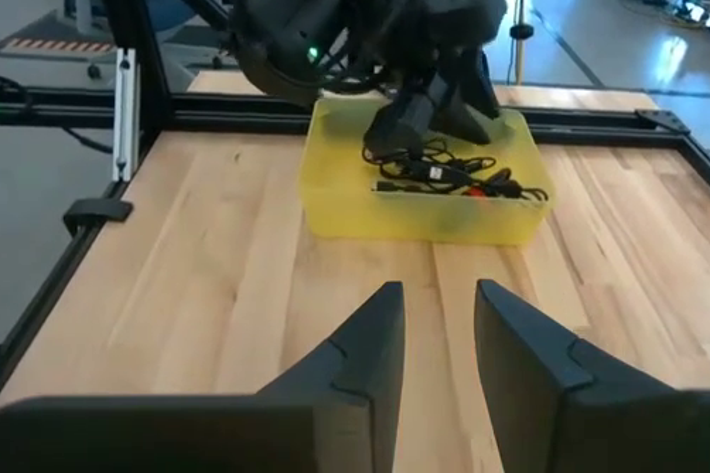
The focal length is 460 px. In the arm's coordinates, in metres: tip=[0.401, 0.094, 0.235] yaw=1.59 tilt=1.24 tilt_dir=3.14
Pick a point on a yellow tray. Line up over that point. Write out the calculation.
Yellow tray: at (351, 211)
Spot straight below the gripper: below the picture
Error right in the picture ≈ -0.046 m
Error up in the picture ≈ 0.276 m
Picture right, in the arm's axes = (cos(yaw), sin(yaw)) = (cos(1.59), sin(1.59)) = (-0.019, 1.000)
Picture up, in the arm's axes = (-sin(yaw), cos(yaw)) = (-1.000, -0.019)
Move = error right · picture right + error up · picture up = -0.046 · (-0.019, 1.000) + 0.276 · (-1.000, -0.019) = (-0.275, -0.051) m
New position = tip + move = (0.401, 0.094) + (-0.275, -0.051) = (0.126, 0.043) m
Distance to move = √((-0.275)² + (-0.051)²) = 0.280 m
Lined up before moving (within 0.02 m)? 0.280 ≥ 0.02, so no
